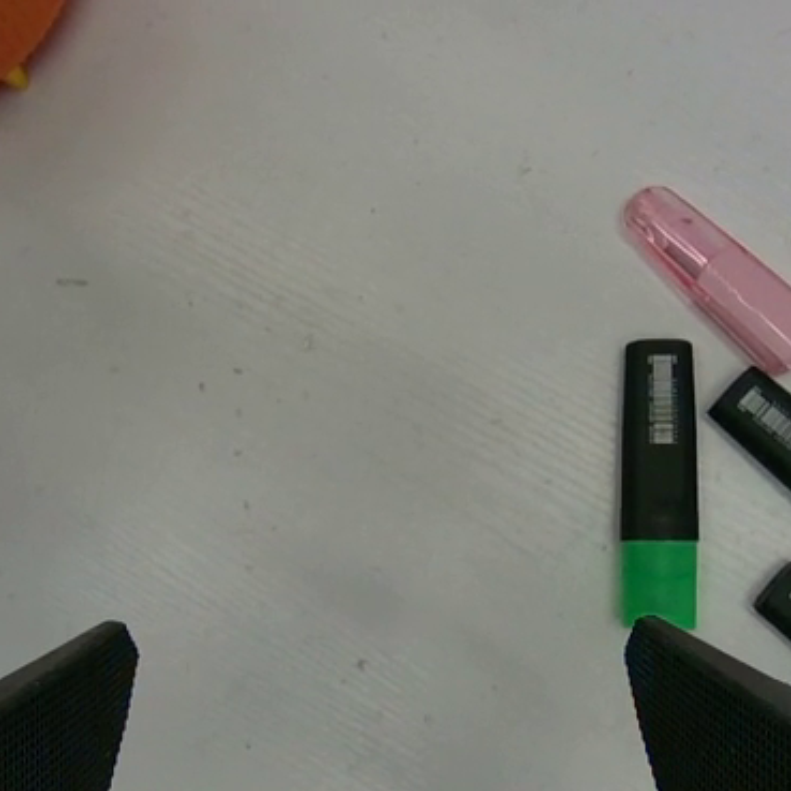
Measure the sideways offset of the pink bar @ (759, 309) from the jaws. Answer in cm. -> 13.4 cm to the right
Would moving the gripper 30 cm in its pointing direction leave it still before the pink bar @ (759, 309)? Yes or no? -> No
